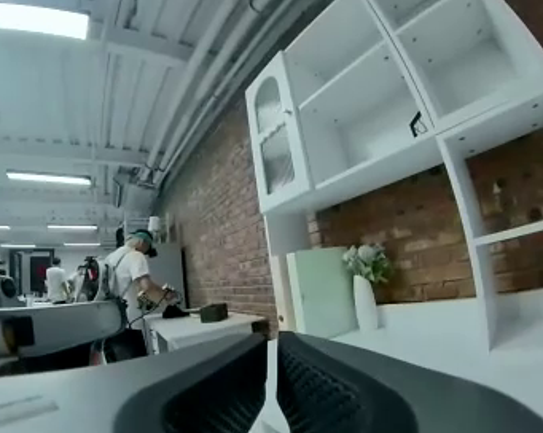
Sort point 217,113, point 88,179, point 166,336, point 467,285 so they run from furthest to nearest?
point 88,179 → point 217,113 → point 166,336 → point 467,285

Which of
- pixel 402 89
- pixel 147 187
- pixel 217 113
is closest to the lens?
pixel 402 89

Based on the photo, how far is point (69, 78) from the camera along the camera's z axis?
5.904ft

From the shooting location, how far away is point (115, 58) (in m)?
1.759

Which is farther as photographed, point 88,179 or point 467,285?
point 88,179

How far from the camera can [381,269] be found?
0.828 metres

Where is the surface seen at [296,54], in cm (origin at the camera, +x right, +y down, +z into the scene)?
(11.4, -73.4, 97.1)

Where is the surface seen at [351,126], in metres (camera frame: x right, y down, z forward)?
(0.340, -0.386, 0.968)

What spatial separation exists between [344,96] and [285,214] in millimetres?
558

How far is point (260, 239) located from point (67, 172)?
3857mm

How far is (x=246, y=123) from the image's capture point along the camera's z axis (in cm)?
185.5

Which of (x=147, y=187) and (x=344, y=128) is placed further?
(x=147, y=187)

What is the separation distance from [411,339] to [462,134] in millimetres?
616

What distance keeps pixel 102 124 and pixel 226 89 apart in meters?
1.840

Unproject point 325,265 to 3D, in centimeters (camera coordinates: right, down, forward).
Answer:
(20.3, 18.3, 88.1)

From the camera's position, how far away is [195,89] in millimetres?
2021

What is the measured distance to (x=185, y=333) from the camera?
1259 millimetres

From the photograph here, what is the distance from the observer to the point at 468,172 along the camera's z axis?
1.960ft

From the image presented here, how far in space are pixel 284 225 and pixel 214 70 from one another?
1442mm

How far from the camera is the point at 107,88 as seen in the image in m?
2.074

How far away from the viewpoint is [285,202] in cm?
93.5

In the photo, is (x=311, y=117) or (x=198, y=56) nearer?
(x=311, y=117)

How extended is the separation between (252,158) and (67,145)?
9.805 ft
